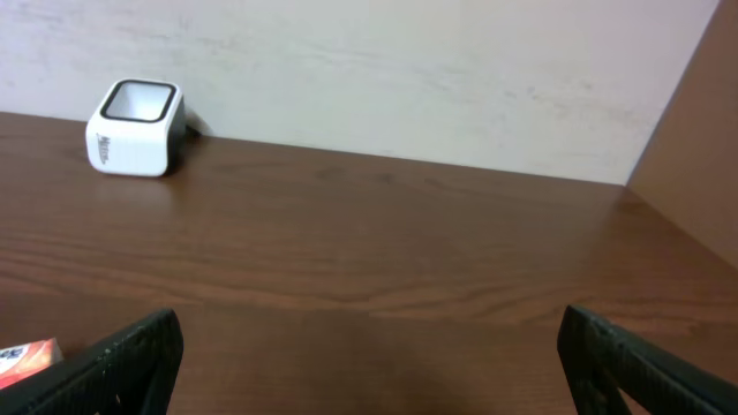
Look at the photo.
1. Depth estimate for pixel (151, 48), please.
It's roughly 51.3 centimeters from the lens.
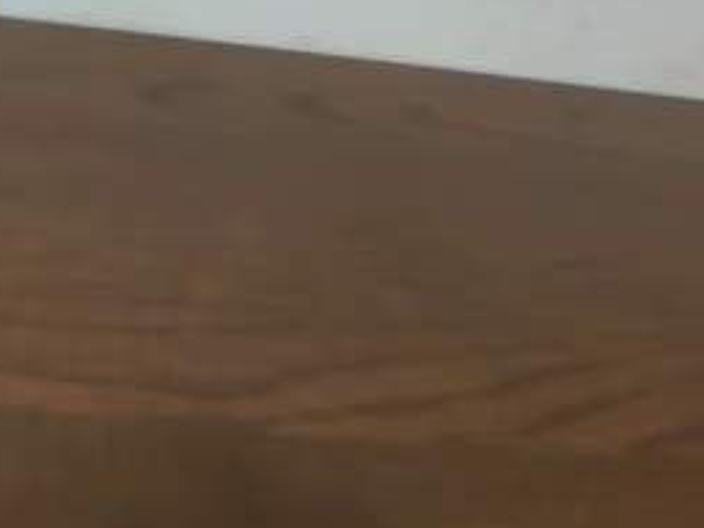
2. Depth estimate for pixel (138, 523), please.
It's roughly 28.2 centimeters from the lens.
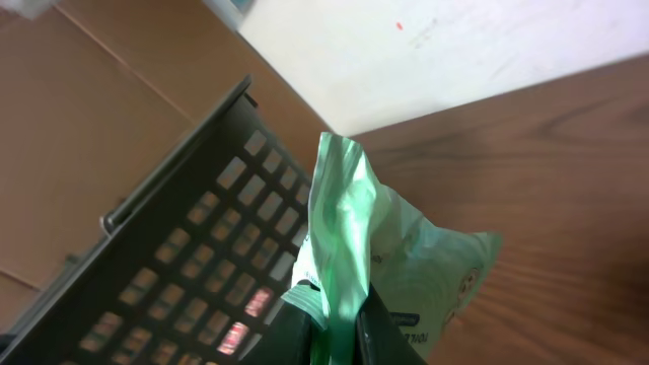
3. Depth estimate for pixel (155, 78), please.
It's roughly 62.0 centimeters from the lens.
